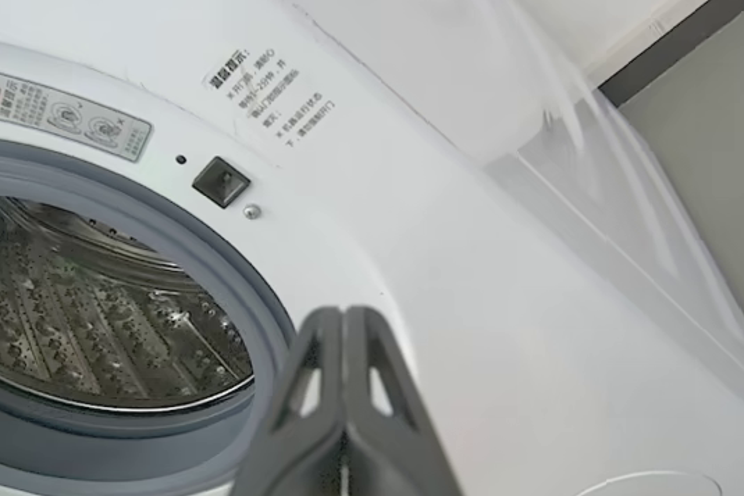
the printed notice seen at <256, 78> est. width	29 millimeters
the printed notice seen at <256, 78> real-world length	47 millimeters
